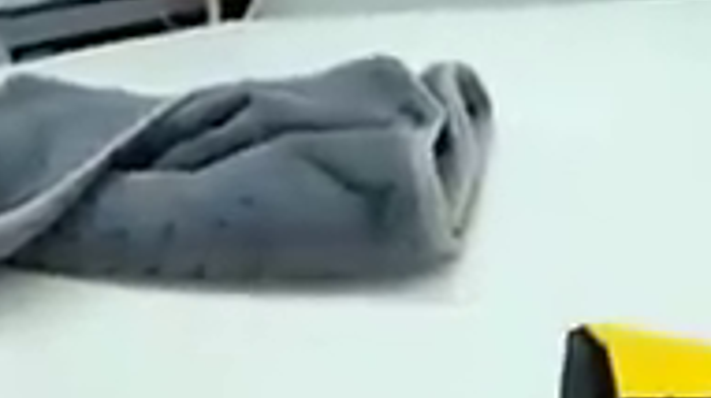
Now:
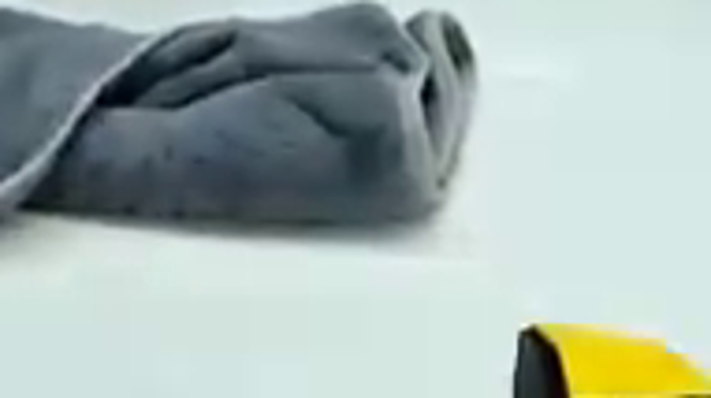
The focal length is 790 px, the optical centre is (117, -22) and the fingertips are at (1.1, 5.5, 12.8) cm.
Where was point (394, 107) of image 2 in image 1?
[408, 161]
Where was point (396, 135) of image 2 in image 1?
[410, 189]
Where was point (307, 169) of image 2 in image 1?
[324, 225]
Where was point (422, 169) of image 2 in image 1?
[436, 220]
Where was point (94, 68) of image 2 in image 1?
[112, 130]
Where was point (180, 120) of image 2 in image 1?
[198, 183]
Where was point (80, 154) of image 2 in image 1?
[97, 217]
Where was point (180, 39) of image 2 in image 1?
[195, 102]
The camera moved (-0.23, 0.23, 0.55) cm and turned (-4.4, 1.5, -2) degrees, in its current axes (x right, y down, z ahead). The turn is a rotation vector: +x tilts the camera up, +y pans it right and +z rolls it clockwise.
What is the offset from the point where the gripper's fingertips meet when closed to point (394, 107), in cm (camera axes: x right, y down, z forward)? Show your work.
Match in image 1: (408, 161)
Lens distortion: too large to triangulate
Estimated depth ≈ 22.9 cm
Right of the camera ≈ 8.5 cm
Down from the camera ≈ 4.0 cm
Offset = (right, down, depth) − fingertips = (8.5, 4.0, 22.9) − (1.1, 5.5, 12.8) = (7.4, -1.5, 10.1) cm
Is that point where the fingertips would close? no
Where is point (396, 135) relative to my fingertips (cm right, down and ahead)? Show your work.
Match in image 1: (410, 189)
Lens distortion: too large to triangulate
Estimated depth ≈ 22.7 cm
Right of the camera ≈ 8.5 cm
Down from the camera ≈ 4.8 cm
Offset = (right, down, depth) − fingertips = (8.5, 4.8, 22.7) − (1.1, 5.5, 12.8) = (7.4, -0.7, 9.9) cm
Is that point where the fingertips would close? no
